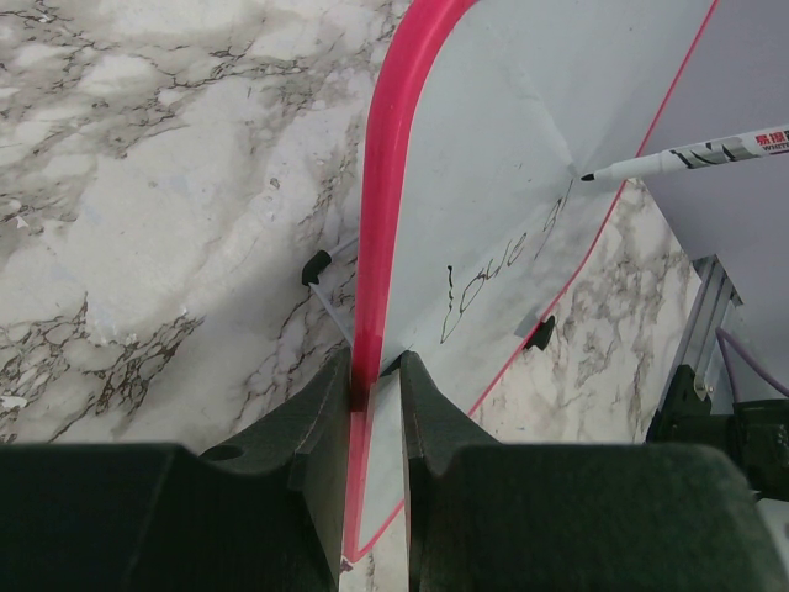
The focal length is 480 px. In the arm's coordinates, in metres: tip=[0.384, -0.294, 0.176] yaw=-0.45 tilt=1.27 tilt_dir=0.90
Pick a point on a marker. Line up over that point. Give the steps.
Marker: at (766, 142)
Going straight down, the gripper lands at: (231, 409)
Error right in the picture ~ 0.129 m
Error up in the picture ~ 0.088 m
Picture right, in the arm's axes = (cos(yaw), sin(yaw)) = (cos(-0.45), sin(-0.45)) = (0.900, -0.435)
Picture up, in the arm's axes = (-sin(yaw), cos(yaw)) = (0.435, 0.900)
Move = error right * picture right + error up * picture up = 0.129 * (0.900, -0.435) + 0.088 * (0.435, 0.900) = (0.154, 0.023) m
Target = tip + move = (0.384, -0.294) + (0.154, 0.023) = (0.538, -0.271) m
Distance to move = sqrt(0.154**2 + 0.023**2) = 0.156 m
Lined up already (within 0.02 m)? 0.156 >= 0.02, so no
